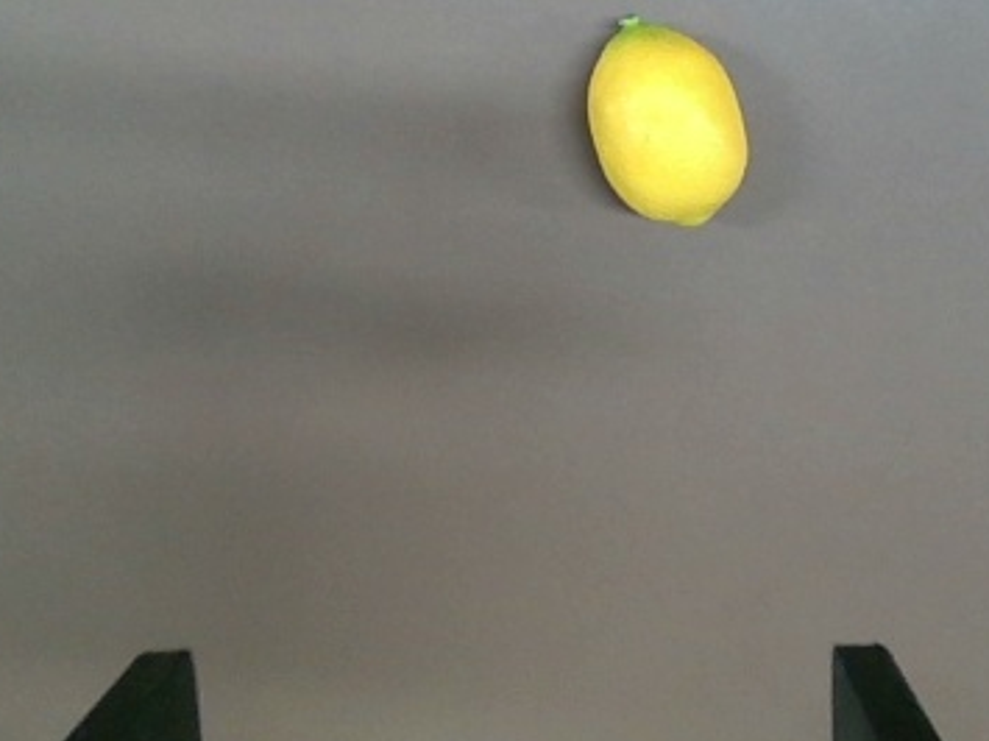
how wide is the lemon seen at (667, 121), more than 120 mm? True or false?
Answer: false
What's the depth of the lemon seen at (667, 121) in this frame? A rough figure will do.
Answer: About 43 cm from the camera.
